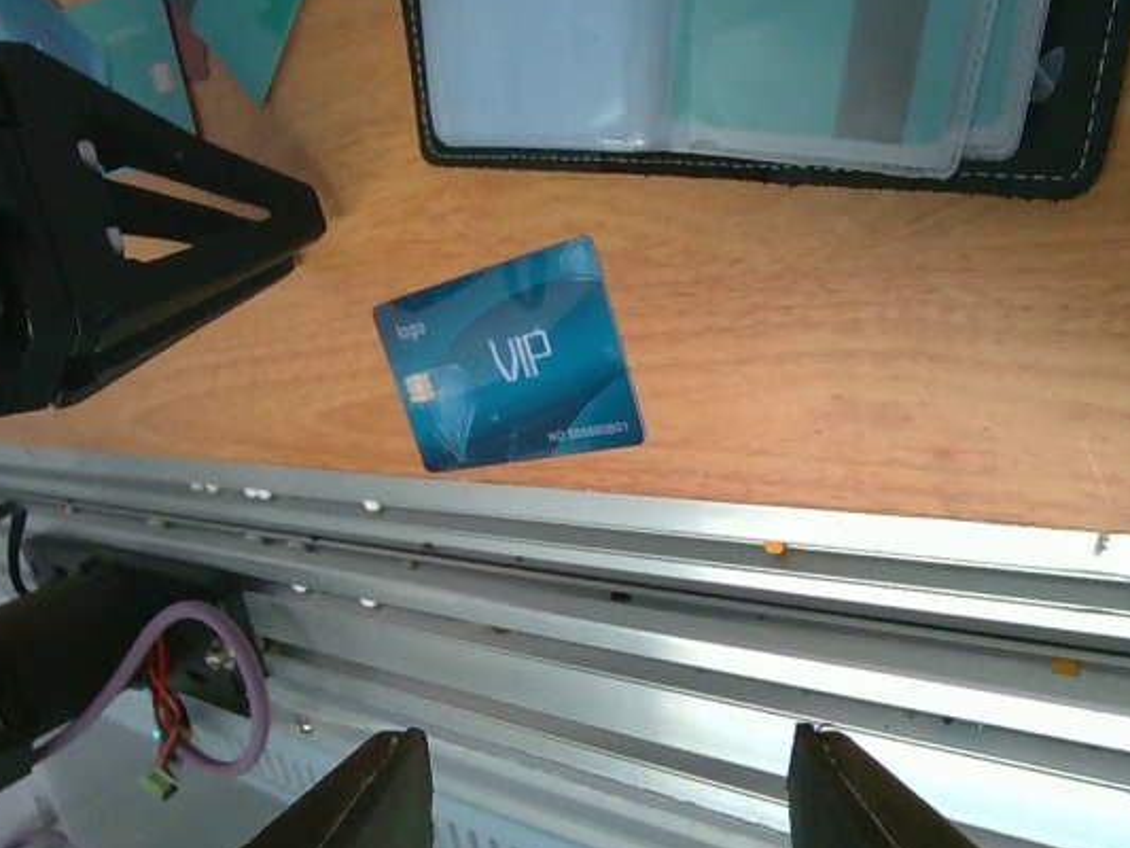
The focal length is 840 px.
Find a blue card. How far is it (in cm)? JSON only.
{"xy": [509, 365], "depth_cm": 23.0}
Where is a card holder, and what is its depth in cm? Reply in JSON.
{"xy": [598, 132], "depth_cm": 17.7}
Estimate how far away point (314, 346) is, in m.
0.274
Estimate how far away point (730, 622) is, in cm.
23.1
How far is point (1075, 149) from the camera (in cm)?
13.9
